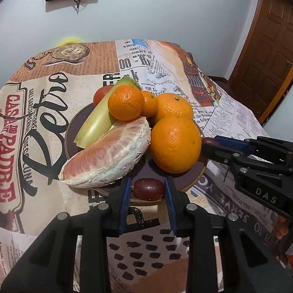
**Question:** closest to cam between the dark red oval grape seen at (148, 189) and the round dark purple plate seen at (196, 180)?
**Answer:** the dark red oval grape

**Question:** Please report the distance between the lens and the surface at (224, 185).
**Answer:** ~16.9 cm

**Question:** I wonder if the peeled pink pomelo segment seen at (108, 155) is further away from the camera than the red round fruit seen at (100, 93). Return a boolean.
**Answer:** false

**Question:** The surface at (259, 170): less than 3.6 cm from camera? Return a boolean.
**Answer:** false

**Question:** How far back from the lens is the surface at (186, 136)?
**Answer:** ~13.2 cm

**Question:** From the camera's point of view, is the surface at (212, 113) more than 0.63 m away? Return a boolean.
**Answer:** false

